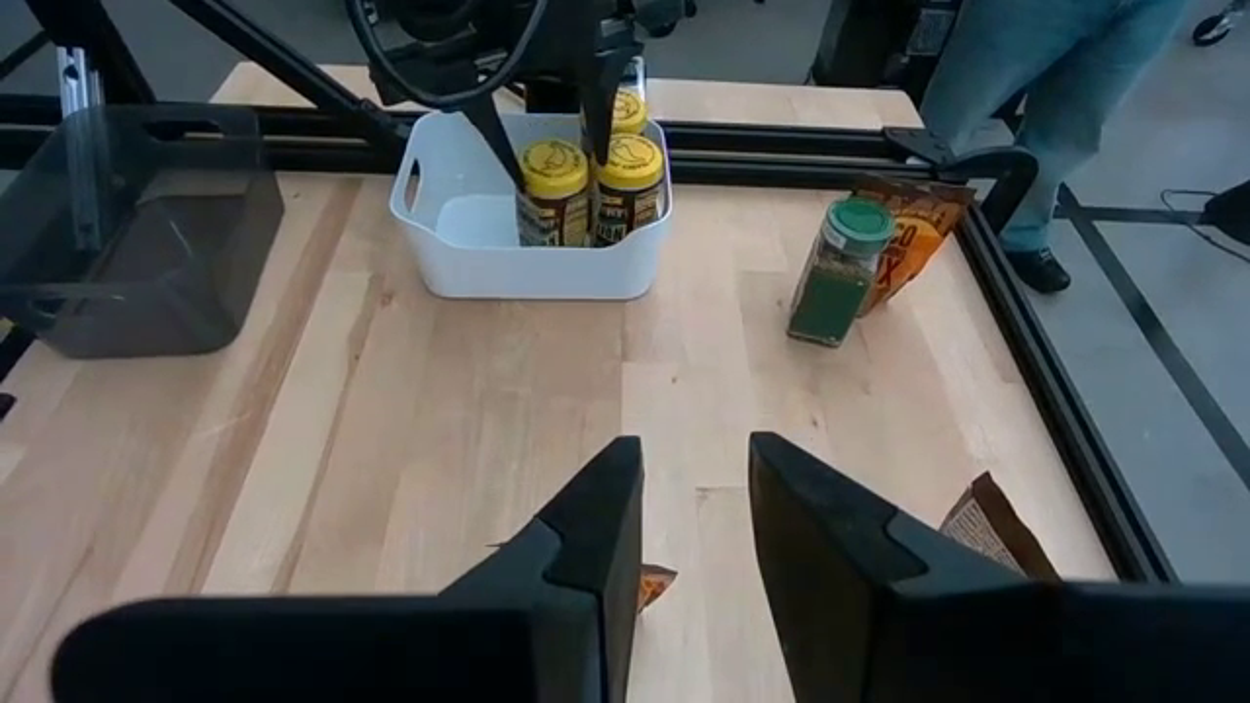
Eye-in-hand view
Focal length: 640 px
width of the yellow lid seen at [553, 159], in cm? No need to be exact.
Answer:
4 cm.
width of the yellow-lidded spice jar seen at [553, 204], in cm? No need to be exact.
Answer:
5 cm.
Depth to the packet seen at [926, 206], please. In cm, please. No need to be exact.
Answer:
43 cm.
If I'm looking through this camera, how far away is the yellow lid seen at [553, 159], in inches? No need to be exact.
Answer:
17 in.
